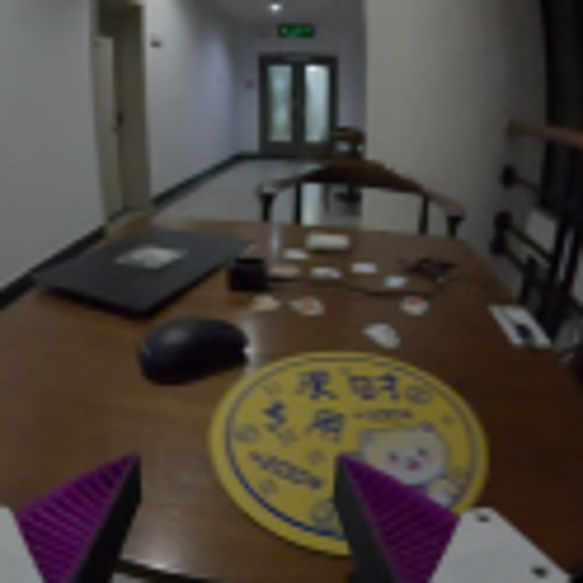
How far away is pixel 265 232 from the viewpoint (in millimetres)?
778

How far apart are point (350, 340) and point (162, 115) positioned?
162.44 inches

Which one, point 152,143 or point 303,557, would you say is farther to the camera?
point 152,143

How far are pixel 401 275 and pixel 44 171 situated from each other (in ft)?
7.988

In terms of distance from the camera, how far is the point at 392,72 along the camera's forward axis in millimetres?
1564

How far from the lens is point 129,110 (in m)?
3.396

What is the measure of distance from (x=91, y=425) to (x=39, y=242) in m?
2.466

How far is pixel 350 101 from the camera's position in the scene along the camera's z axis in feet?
21.014

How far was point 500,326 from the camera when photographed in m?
0.482

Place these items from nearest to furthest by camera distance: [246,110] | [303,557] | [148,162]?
[303,557] → [148,162] → [246,110]

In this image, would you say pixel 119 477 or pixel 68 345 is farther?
pixel 68 345

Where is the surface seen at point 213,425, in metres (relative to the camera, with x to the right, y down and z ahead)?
(-0.059, 0.104, 0.304)

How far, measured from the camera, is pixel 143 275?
0.543 meters

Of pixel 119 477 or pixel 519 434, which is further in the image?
pixel 519 434

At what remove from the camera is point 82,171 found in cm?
261.3

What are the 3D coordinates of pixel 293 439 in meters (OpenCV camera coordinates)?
(0.004, 0.111, 0.296)

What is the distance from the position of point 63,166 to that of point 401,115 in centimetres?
213.4

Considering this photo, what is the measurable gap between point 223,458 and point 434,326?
30.6 cm

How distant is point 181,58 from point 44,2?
249.6 centimetres

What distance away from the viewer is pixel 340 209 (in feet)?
14.081

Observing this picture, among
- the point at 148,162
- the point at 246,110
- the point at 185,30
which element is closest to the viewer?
the point at 148,162

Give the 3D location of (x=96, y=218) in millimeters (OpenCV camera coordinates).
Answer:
(-1496, -589, 2915)

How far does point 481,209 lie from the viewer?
1.544 meters
